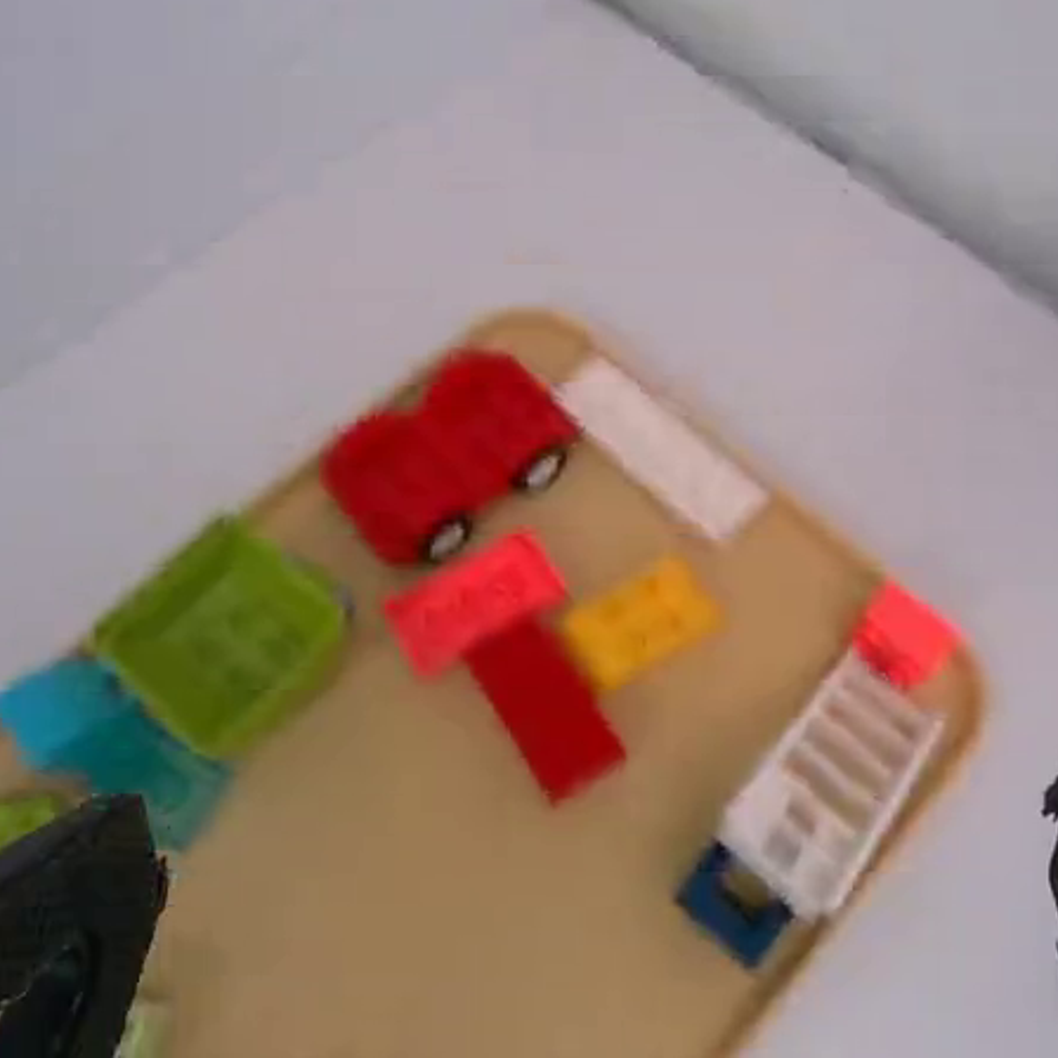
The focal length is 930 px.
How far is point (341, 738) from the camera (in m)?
0.342
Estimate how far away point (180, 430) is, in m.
0.400
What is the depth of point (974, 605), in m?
0.377
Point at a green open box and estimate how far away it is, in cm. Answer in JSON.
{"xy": [225, 636], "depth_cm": 33.9}
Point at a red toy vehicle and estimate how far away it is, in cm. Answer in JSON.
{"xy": [447, 452], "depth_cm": 36.9}
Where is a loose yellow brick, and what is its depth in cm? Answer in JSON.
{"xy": [643, 619], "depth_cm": 34.6}
